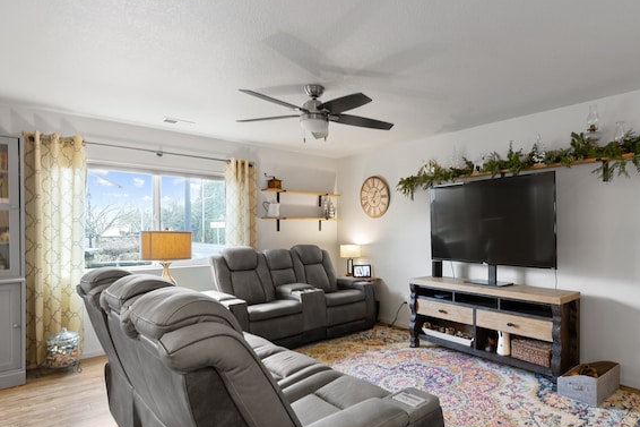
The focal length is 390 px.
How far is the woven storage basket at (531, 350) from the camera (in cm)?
334.0
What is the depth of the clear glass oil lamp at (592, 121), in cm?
329.0
